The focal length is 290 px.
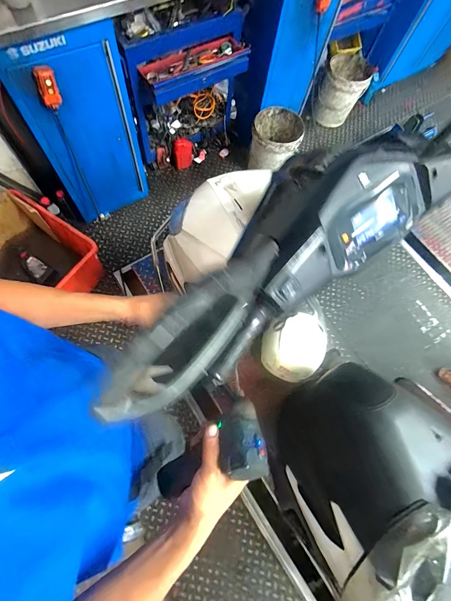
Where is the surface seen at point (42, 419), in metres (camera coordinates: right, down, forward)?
(-0.183, 0.117, 0.283)

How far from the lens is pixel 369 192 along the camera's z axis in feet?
1.362

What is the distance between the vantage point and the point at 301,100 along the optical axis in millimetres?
1815

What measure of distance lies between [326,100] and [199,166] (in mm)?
929

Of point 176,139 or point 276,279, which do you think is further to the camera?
point 176,139

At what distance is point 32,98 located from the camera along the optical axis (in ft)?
3.416

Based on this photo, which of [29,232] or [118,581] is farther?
[29,232]

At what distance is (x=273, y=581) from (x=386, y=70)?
3.159 metres

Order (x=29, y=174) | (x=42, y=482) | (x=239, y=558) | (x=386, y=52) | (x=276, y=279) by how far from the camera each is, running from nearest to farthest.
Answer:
(x=42, y=482) < (x=276, y=279) < (x=239, y=558) < (x=29, y=174) < (x=386, y=52)

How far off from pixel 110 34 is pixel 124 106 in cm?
34.7

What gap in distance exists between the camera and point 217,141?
1969mm

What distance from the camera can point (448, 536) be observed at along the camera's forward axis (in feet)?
1.763

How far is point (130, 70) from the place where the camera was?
134.1 centimetres

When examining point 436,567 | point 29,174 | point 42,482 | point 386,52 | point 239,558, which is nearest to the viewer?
point 42,482

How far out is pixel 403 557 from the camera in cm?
54.7

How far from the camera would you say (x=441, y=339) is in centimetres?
169.8

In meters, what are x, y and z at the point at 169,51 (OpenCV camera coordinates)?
(-0.272, -1.206, 1.340)

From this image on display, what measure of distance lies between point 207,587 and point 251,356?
1.050 metres

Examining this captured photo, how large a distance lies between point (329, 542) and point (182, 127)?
2.050 m

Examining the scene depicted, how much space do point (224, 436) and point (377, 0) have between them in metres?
2.422

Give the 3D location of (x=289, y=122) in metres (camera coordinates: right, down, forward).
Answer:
(0.382, -1.076, 1.712)

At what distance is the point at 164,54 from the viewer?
1.338m
